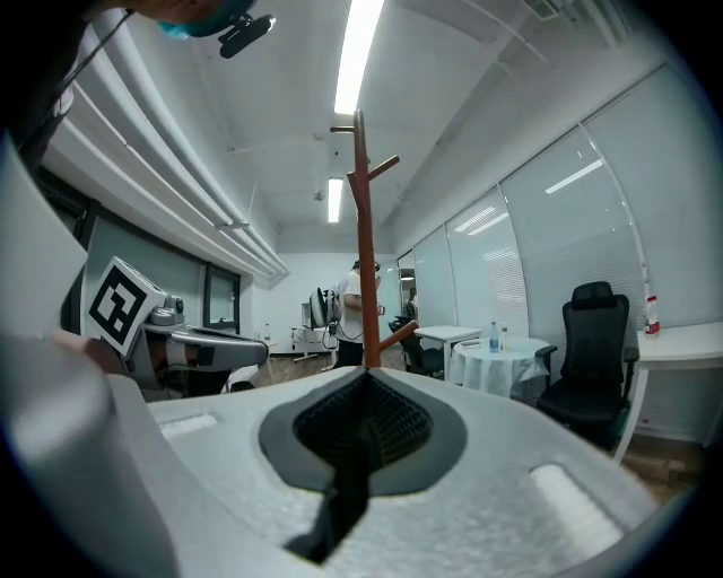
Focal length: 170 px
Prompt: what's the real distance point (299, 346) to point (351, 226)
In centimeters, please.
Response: 338.7

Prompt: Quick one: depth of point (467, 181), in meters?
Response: 1.990

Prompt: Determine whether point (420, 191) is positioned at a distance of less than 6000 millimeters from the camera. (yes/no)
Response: yes

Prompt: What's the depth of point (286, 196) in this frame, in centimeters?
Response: 304.1

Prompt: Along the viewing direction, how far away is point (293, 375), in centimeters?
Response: 287.4

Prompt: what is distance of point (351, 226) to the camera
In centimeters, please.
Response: 448.3

